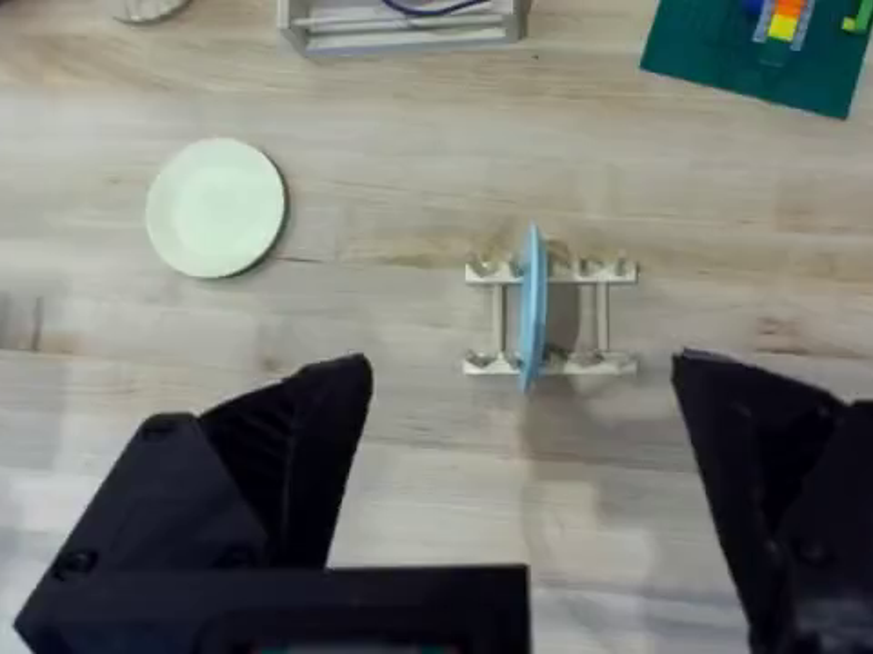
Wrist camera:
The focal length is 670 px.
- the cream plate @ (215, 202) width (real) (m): 0.118
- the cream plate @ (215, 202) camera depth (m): 0.539
